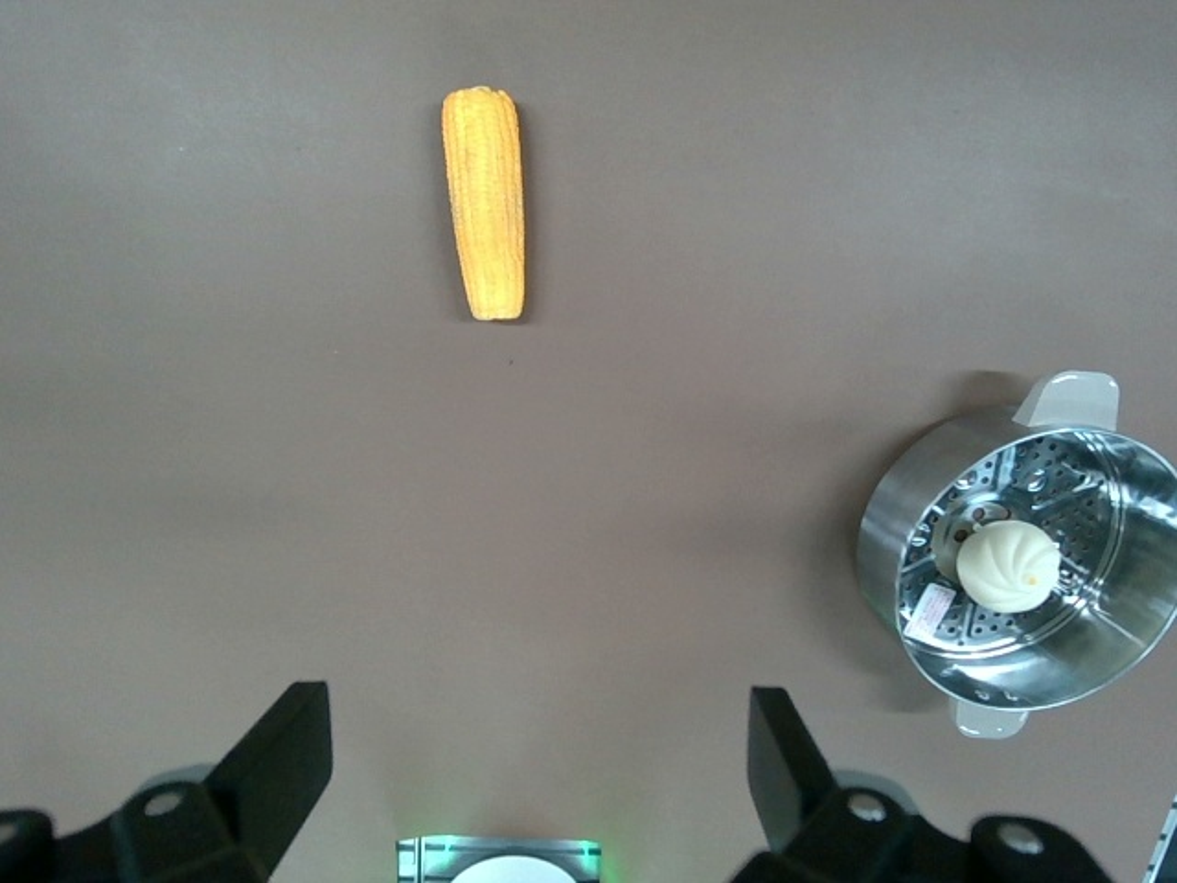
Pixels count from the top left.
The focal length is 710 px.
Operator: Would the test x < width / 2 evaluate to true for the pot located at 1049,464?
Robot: no
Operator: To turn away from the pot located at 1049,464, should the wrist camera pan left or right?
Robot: left
